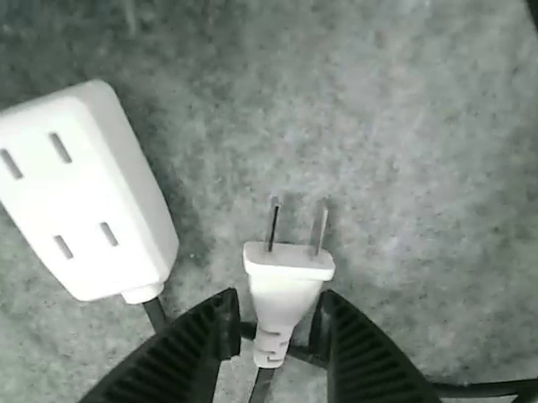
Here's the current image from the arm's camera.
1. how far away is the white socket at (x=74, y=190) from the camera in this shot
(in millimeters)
98 millimetres
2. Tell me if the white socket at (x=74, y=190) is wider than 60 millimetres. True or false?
False
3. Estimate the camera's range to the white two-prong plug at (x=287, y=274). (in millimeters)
116 millimetres
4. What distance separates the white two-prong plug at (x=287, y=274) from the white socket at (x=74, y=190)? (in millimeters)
55 millimetres
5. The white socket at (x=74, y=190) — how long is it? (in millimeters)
49 millimetres
